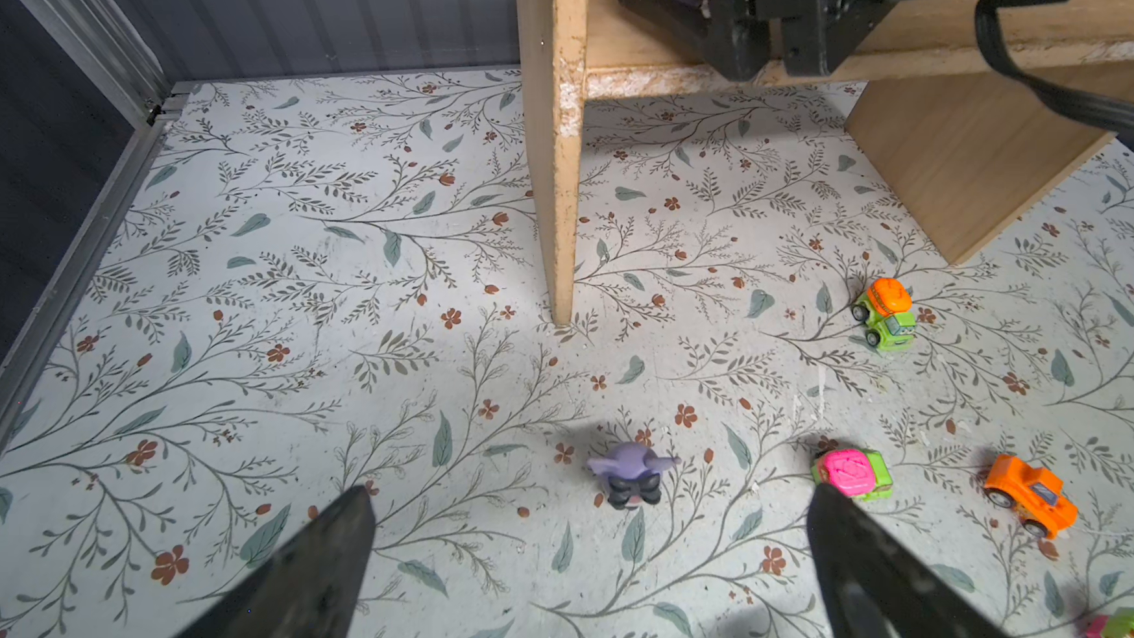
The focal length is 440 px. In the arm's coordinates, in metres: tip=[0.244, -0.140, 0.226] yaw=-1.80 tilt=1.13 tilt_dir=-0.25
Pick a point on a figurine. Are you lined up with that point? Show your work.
Figurine: pixel (630, 466)
Going straight down, the gripper lands at: (567, 584)
Offset right in the image: about 0.035 m
Offset up in the image: about 0.050 m
Image right, in the arm's axes = (cos(yaw), sin(yaw)) = (cos(-1.80), sin(-1.80)) = (-0.227, -0.974)
Image up, in the arm's axes = (-sin(yaw), cos(yaw)) = (0.974, -0.227)
Move = offset right * image right + offset up * image up = 0.035 * (-0.227, -0.974) + 0.050 * (0.974, -0.227) = (0.041, -0.045) m
New position = tip + move = (0.244, -0.140) + (0.041, -0.045) = (0.285, -0.185) m
Distance to move = sqrt(0.041^2 + (-0.045)^2) = 0.061 m
Lined up (within 0.02 m)? 0.061 >= 0.02, so no
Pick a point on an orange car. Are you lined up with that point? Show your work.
Orange car: pixel (1024, 488)
Going straight down, the gripper lands at: (567, 584)
Offset right in the image: about 0.301 m
Offset up in the image: about 0.045 m
Image right, in the arm's axes = (cos(yaw), sin(yaw)) = (cos(-1.80), sin(-1.80)) = (-0.227, -0.974)
Image up, in the arm's axes = (-sin(yaw), cos(yaw)) = (0.974, -0.227)
Move = offset right * image right + offset up * image up = 0.301 * (-0.227, -0.974) + 0.045 * (0.974, -0.227) = (-0.024, -0.303) m
New position = tip + move = (0.244, -0.140) + (-0.024, -0.303) = (0.220, -0.443) m
Distance to move = sqrt((-0.024)^2 + (-0.303)^2) = 0.304 m
Lined up (within 0.02 m)? 0.304 >= 0.02, so no
